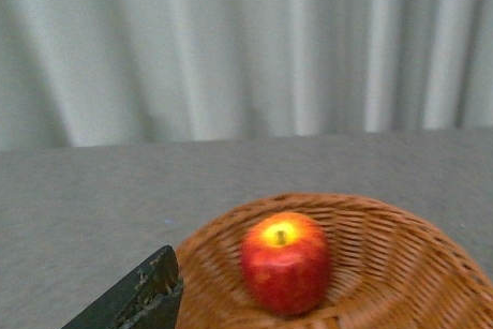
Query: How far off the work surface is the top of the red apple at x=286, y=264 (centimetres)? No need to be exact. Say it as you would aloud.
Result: Eight centimetres
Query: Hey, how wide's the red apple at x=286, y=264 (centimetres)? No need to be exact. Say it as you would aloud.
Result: Six centimetres
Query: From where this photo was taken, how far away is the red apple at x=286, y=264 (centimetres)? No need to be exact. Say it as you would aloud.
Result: Twenty-nine centimetres
